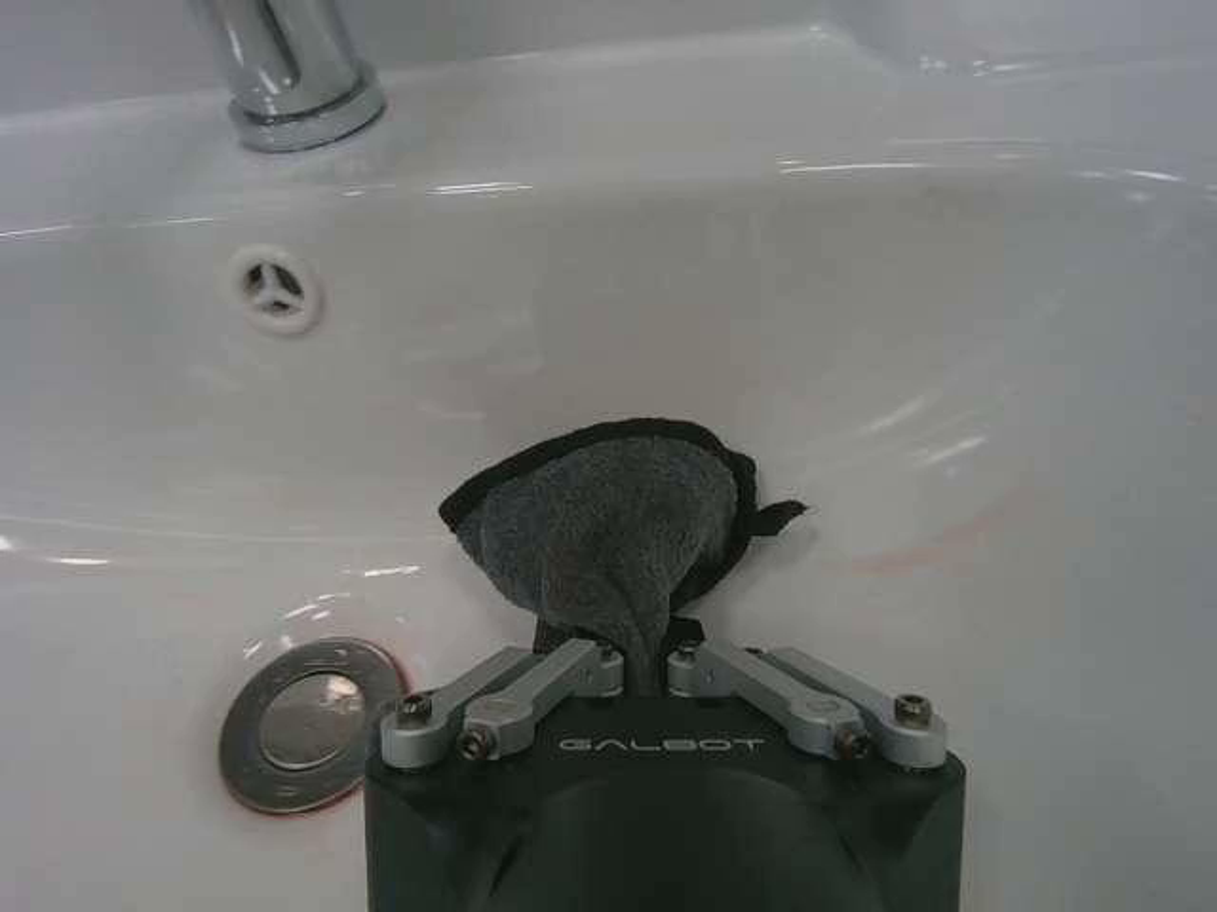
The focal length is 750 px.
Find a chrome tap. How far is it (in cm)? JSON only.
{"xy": [301, 86], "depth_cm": 23.0}
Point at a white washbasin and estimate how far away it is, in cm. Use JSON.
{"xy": [611, 299], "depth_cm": 22.3}
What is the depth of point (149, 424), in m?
0.27
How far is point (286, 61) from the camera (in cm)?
22.7
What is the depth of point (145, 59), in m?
0.26
